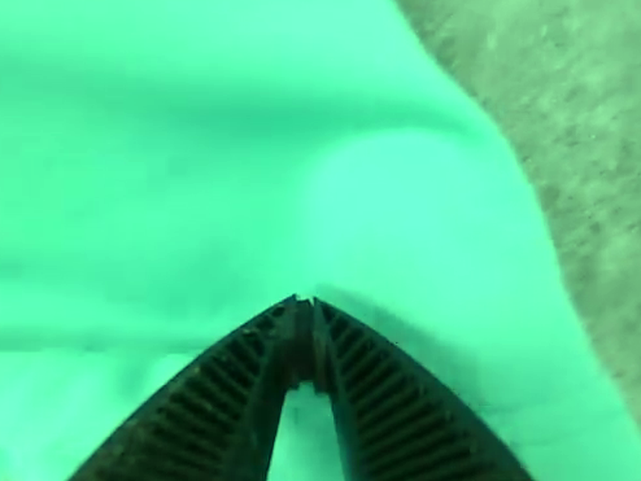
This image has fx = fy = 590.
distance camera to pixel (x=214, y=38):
4.9 inches
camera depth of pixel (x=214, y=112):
5.1 inches
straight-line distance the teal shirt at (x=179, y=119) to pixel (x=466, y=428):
3.4 inches
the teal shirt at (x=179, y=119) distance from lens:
5.1 inches
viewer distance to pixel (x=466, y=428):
3.6 inches
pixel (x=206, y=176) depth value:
5.3 inches
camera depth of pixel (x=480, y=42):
5.2 inches
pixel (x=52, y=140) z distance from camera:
5.1 inches
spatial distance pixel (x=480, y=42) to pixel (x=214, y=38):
2.3 inches
